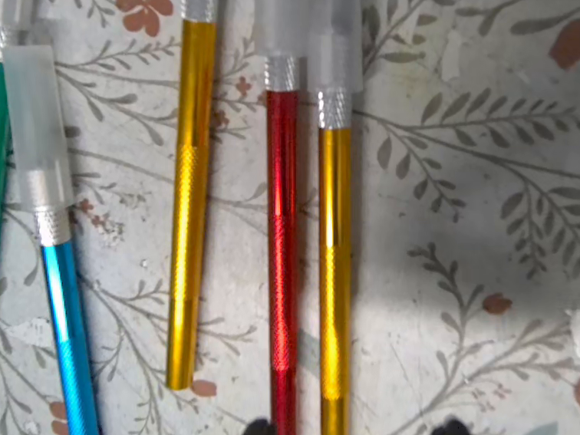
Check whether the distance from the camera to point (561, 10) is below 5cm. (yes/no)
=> no
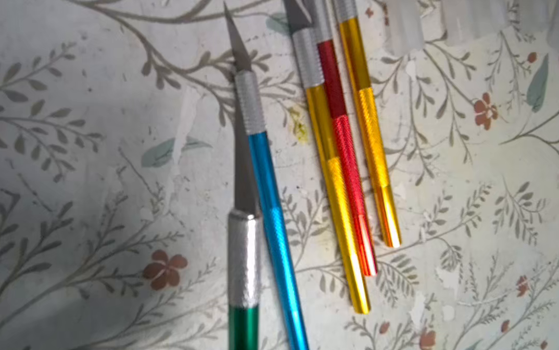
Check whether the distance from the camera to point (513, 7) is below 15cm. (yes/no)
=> no
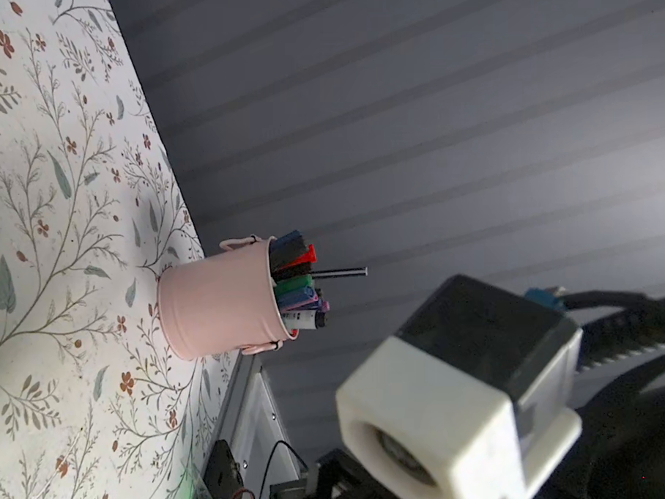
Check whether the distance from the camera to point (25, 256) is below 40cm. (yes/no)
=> yes
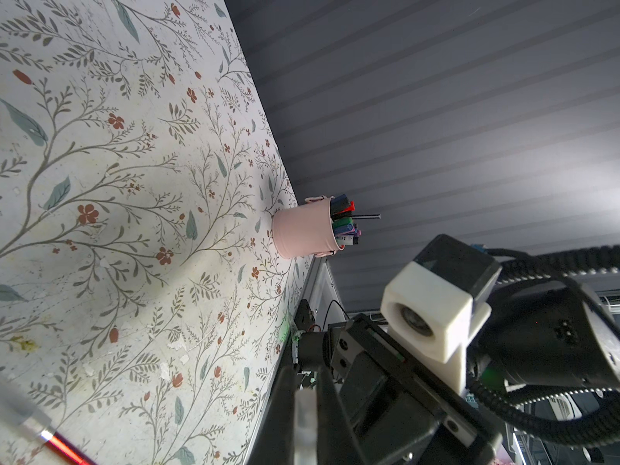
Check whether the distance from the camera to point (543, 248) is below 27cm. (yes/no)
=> no
